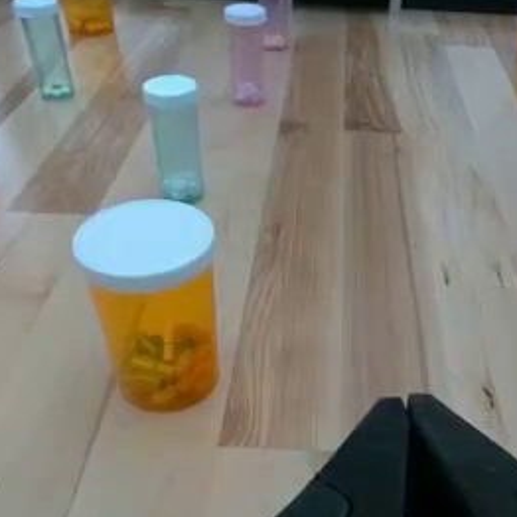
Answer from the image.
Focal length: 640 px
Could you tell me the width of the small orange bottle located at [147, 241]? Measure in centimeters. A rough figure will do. 4
